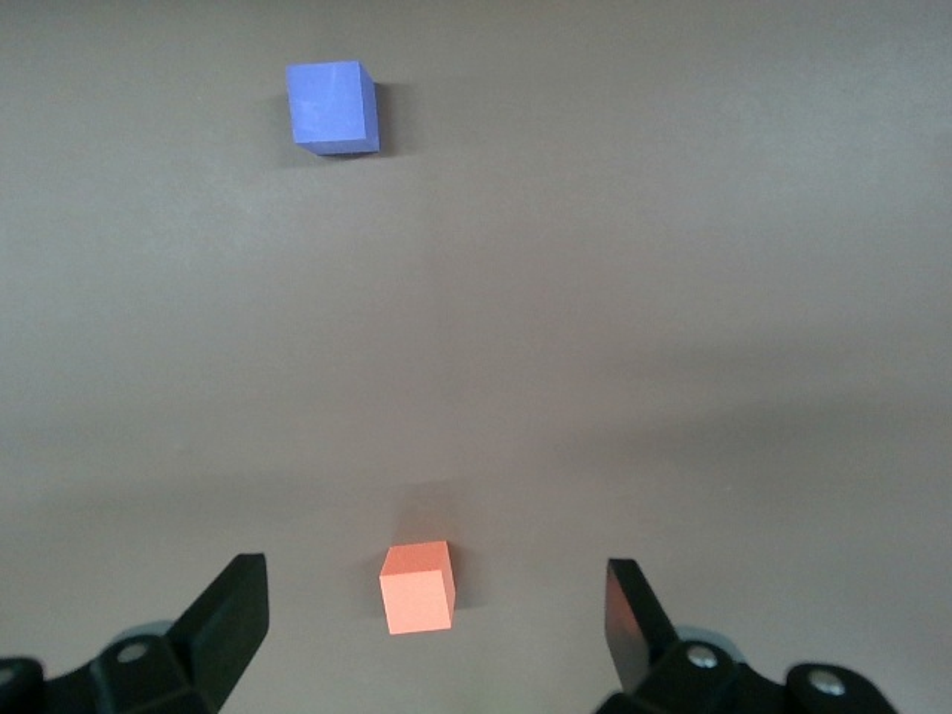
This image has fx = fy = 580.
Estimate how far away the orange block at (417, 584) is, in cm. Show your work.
Actual size ≈ 8.1 cm
Edge pixels: (413, 545), (422, 631)
Size in pixels = √((422 − 413)² + (631 − 545)²) = 86 px
Depth = focal length × actual size ÷ size in pixels = 580 × 8.1 ÷ 86 = 54.6 cm
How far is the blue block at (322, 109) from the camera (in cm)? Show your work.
Actual size ≈ 6.9 cm
Edge pixels: (291, 112), (375, 105)
Size in pixels = √((375 − 291)² + (112 − 105)²) = 84 px
Depth = focal length × actual size ÷ size in pixels = 580 × 6.9 ÷ 84 = 47.6 cm
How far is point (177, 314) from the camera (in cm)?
55.6
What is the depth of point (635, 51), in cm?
50.5
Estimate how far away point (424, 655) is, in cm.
62.7
